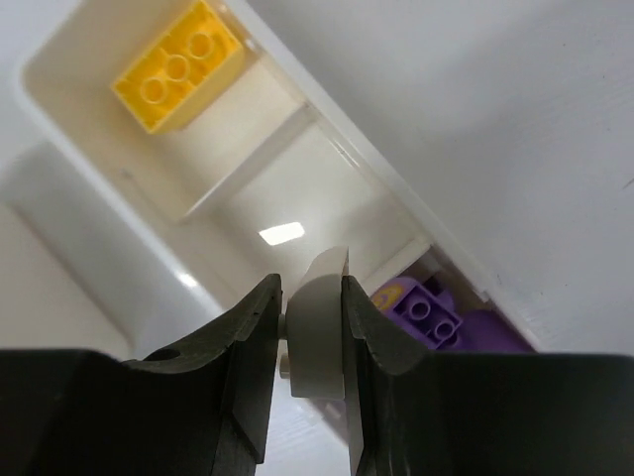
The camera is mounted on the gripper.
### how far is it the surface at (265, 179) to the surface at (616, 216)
0.192 metres

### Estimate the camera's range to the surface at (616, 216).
0.208 metres

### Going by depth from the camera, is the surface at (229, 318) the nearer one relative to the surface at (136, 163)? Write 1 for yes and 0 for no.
1

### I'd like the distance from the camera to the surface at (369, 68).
0.208 metres

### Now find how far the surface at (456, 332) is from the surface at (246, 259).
0.118 metres

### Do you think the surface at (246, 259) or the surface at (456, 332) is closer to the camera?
The surface at (456, 332)

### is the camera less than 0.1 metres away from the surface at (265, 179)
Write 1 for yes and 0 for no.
0

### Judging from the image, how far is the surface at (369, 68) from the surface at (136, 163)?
0.131 metres

